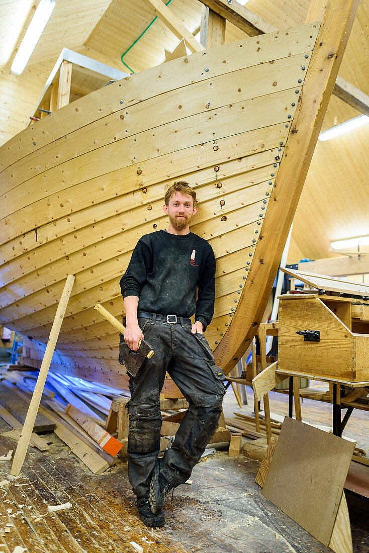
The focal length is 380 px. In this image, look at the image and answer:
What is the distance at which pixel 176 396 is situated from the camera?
7.79 feet

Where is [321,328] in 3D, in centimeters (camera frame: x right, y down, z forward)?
(60, 22, 166)

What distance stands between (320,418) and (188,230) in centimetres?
276

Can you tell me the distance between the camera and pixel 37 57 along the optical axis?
235 inches

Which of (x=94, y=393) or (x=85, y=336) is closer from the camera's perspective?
(x=85, y=336)

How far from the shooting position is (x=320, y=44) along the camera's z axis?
1806mm

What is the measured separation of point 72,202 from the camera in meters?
2.49

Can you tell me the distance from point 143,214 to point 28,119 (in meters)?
5.17

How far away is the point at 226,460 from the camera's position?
2477 mm

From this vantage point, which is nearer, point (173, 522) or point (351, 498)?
point (173, 522)

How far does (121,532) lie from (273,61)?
86.6 inches

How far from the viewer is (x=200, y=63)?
6.61 ft

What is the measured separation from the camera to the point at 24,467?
216 centimetres

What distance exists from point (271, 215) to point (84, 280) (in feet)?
4.26

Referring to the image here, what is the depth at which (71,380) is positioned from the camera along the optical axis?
454 cm

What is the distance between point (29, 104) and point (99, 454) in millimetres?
6027

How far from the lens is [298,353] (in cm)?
175

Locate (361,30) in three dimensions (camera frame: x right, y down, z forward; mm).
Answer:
(2485, -3454, 5391)

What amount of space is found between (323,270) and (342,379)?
16.0ft

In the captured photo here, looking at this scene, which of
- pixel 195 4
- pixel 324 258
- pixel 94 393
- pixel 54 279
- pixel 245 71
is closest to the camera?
pixel 245 71

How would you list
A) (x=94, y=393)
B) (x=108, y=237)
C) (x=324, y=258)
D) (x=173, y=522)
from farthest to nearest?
1. (x=324, y=258)
2. (x=94, y=393)
3. (x=108, y=237)
4. (x=173, y=522)

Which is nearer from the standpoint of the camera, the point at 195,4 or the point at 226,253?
the point at 226,253

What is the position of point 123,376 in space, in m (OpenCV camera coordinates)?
(-0.45, 0.74, 2.84)
